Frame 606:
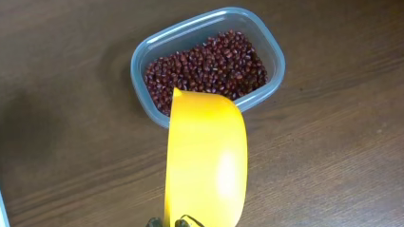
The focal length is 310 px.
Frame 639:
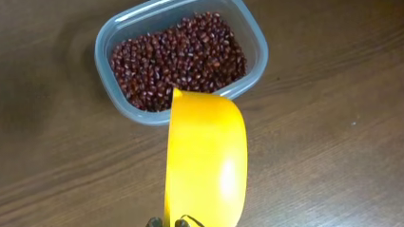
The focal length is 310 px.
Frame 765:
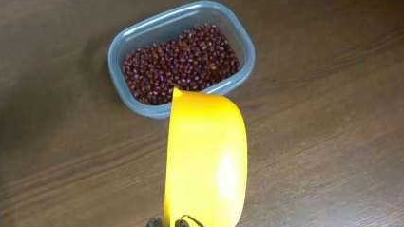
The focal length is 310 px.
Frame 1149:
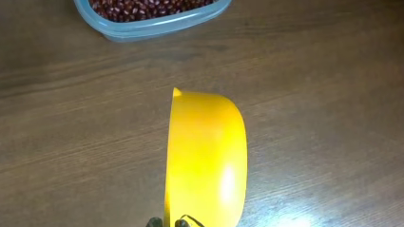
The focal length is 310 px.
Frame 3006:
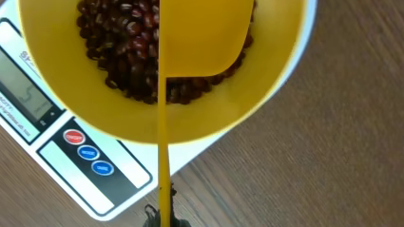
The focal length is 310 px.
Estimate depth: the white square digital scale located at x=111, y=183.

21.0 cm

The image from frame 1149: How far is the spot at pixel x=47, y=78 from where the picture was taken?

32.2 cm

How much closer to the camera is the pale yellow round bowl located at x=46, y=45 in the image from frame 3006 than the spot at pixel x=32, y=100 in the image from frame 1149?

17.3 cm

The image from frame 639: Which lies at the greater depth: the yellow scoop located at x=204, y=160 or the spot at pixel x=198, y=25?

the spot at pixel x=198, y=25

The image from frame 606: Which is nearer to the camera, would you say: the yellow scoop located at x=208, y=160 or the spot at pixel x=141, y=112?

the yellow scoop located at x=208, y=160

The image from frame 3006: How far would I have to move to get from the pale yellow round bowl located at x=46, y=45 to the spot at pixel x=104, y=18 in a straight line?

3.7 cm

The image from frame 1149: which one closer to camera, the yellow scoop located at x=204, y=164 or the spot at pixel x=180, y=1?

the yellow scoop located at x=204, y=164

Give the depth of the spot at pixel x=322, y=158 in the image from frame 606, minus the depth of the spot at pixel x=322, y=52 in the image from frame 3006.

16.8 cm

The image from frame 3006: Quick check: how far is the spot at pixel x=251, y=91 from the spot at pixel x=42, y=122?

14.3 cm

